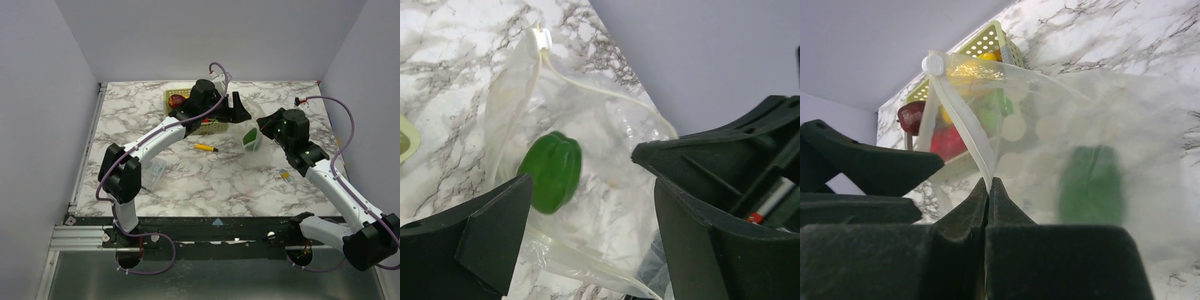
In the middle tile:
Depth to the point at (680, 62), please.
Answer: Roughly 576 millimetres.
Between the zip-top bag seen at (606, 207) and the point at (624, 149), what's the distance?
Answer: Around 133 millimetres.
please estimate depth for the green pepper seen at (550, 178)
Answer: About 268 millimetres.
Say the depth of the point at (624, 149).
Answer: I'd estimate 528 millimetres.
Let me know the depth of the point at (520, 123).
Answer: About 393 millimetres from the camera.
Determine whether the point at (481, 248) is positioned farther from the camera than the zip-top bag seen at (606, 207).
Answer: No
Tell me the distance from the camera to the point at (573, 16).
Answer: The point at (573, 16) sits about 522 millimetres away.
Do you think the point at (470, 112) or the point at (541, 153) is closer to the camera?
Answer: The point at (541, 153) is in front.
